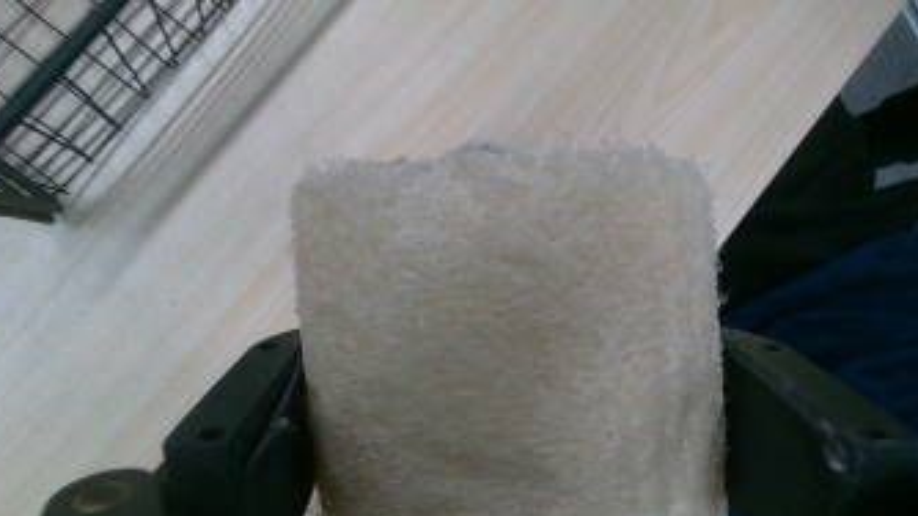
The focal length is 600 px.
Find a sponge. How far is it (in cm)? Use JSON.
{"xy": [507, 413], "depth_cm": 7.3}
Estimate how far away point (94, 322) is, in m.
0.20
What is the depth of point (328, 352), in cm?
7.8
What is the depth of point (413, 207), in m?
0.07
